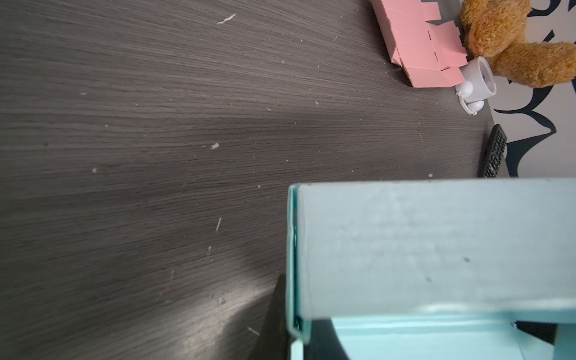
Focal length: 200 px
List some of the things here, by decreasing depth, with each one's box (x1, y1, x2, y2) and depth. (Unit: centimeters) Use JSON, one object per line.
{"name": "black remote control", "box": [481, 124, 507, 178], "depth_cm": 43.6}
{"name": "white plastic cup", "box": [460, 57, 496, 104], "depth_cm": 41.3}
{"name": "pink cardboard box", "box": [371, 0, 467, 87], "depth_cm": 39.7}

